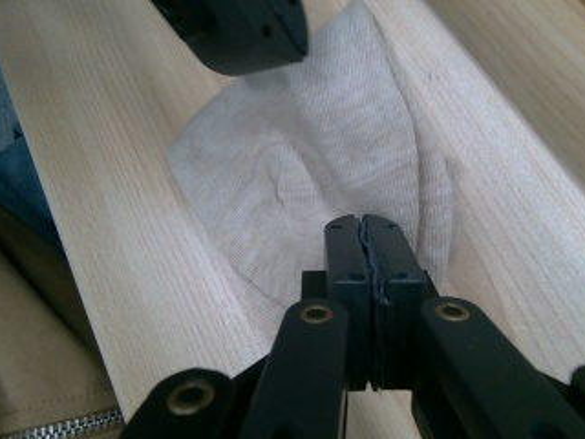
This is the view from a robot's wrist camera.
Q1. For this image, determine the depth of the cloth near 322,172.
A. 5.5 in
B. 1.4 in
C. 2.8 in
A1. A. 5.5 in

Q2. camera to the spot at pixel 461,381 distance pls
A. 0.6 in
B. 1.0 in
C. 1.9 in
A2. C. 1.9 in

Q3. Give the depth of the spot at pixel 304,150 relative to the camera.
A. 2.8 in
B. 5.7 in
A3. B. 5.7 in

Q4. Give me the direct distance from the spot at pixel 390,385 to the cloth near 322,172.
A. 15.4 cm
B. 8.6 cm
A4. B. 8.6 cm

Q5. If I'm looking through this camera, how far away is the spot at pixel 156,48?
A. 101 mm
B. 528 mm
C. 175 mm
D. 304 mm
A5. C. 175 mm

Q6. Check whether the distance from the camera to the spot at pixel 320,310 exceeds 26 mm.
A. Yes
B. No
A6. A. Yes

